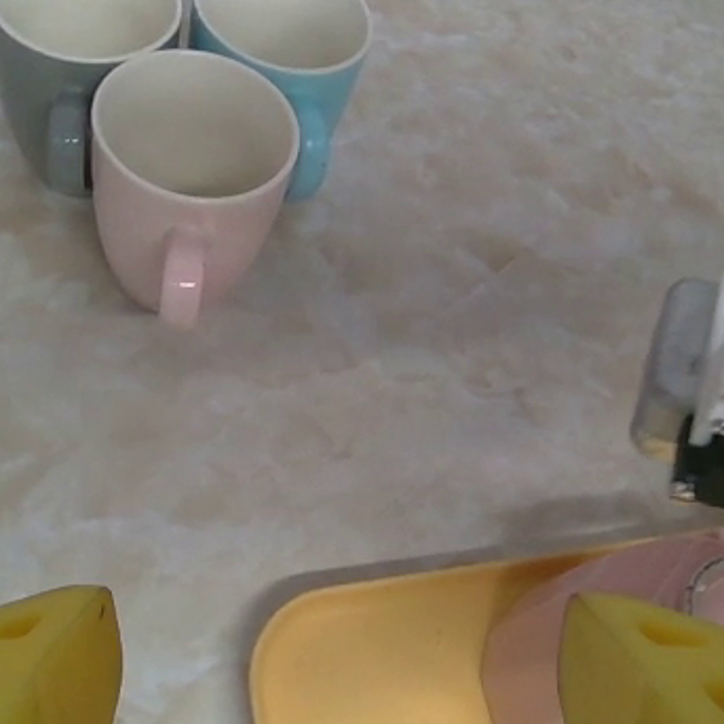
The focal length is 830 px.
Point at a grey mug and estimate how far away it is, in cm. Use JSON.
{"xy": [74, 26], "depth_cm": 37.8}
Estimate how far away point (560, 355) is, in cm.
44.0
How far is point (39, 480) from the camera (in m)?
0.338
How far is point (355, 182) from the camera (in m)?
0.470
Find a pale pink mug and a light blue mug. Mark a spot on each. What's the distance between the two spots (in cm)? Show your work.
Pale pink mug: pixel (191, 153), depth ≈ 37.4 cm
Light blue mug: pixel (281, 36), depth ≈ 41.1 cm
Offset across the image ≈ 7.6 cm
Depth offset = 41.1 - 37.4 = 3.7 cm
Total distance = √(offset across the image² + depth offset²) = √(7.6² + 3.7²) = 8.5 cm
